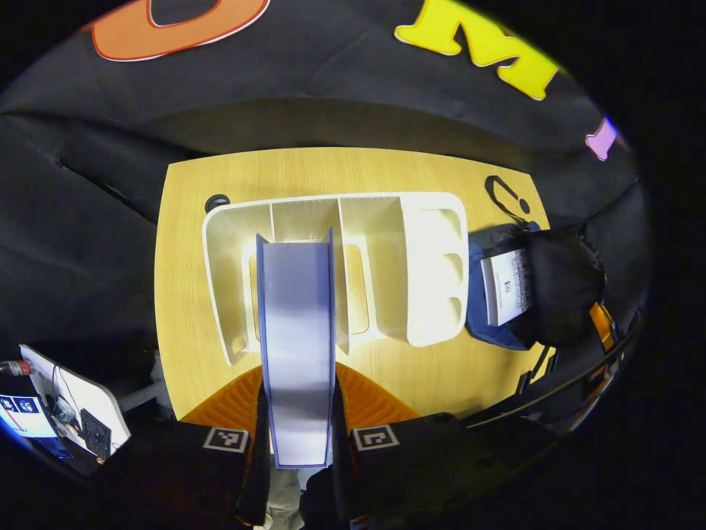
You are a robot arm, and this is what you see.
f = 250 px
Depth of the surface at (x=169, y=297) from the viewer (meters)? 0.37 meters
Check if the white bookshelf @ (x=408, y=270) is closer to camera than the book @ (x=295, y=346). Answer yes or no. No
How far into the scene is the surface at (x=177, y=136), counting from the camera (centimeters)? 34 centimeters
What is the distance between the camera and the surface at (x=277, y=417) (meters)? 0.10 meters
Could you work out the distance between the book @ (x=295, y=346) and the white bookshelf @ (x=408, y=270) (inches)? 8 inches
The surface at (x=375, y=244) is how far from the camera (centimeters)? 43 centimeters
